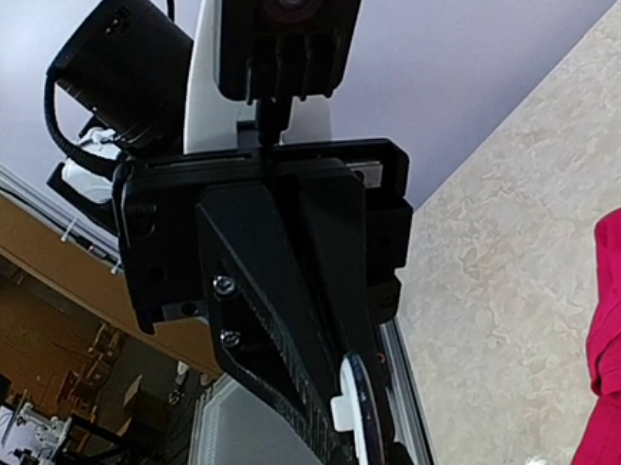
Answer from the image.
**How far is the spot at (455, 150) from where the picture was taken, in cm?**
75.8 centimeters

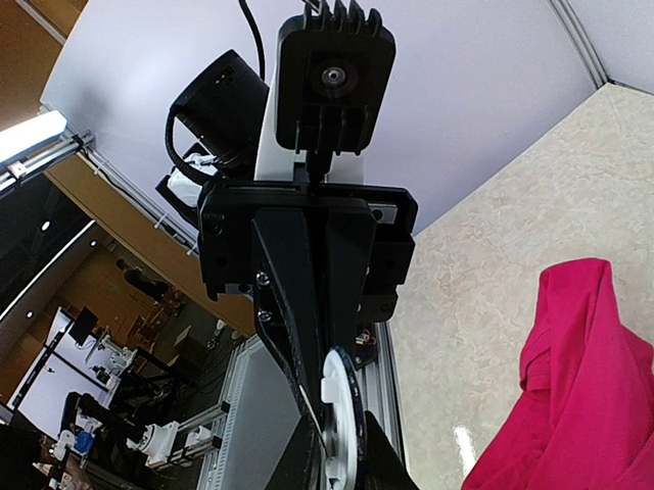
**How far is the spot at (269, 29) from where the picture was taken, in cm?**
56.8 centimeters

